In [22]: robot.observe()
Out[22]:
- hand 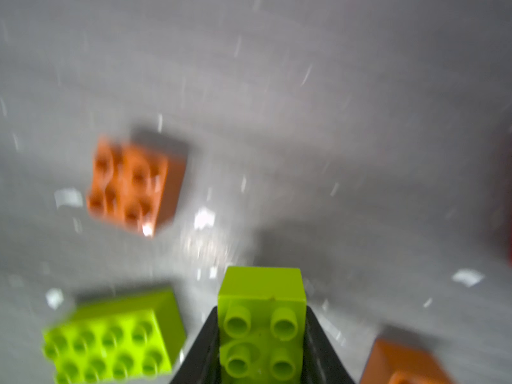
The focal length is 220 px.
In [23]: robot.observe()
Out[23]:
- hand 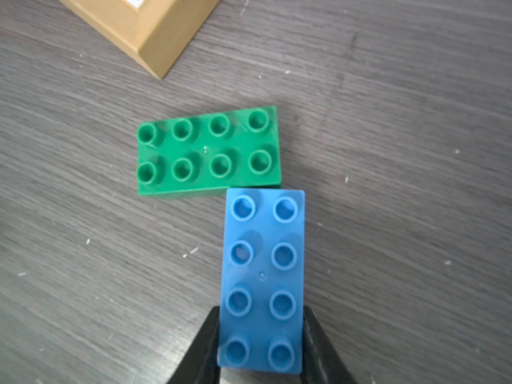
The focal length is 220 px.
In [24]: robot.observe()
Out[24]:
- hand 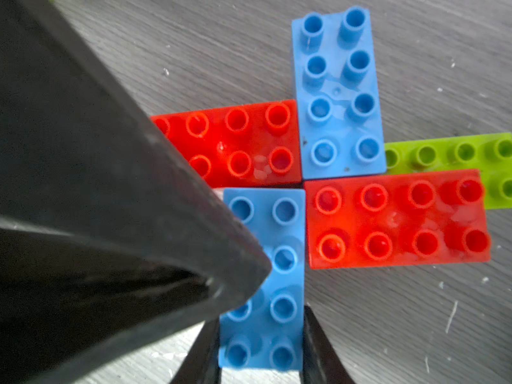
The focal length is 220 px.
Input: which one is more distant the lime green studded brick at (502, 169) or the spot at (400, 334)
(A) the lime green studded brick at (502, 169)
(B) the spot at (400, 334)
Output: B
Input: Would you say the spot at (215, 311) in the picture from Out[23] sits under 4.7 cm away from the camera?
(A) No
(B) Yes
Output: A
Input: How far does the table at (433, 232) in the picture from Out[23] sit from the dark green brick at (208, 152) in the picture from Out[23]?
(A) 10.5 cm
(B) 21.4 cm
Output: A
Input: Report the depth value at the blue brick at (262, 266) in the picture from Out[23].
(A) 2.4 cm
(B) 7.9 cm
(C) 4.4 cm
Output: B
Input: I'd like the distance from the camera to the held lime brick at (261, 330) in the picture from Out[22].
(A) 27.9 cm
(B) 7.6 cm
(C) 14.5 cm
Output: B
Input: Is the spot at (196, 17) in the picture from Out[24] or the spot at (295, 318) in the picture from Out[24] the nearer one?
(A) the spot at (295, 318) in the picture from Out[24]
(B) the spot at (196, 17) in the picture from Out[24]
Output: A
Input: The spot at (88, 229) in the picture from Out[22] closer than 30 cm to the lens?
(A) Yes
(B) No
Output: A
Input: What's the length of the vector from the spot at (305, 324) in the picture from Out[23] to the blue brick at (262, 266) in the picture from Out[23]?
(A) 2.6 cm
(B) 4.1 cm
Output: A
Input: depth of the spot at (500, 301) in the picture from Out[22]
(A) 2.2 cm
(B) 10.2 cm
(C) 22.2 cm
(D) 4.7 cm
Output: B
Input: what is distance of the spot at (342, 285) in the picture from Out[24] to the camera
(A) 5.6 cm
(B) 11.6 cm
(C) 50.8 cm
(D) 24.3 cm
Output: B
